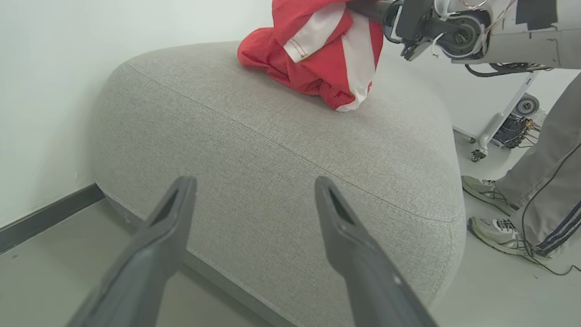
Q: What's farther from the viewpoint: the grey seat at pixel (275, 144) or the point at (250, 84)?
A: Farther: the point at (250, 84)
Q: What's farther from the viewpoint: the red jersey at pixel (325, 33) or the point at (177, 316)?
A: Farther: the point at (177, 316)
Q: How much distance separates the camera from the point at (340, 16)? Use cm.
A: Roughly 36.5 cm from the viewpoint.
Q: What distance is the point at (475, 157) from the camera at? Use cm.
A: About 166.8 cm.
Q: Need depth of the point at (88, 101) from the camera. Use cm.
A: Close to 45.0 cm.
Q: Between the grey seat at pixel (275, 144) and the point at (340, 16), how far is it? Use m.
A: About 0.168 m, straight-line.
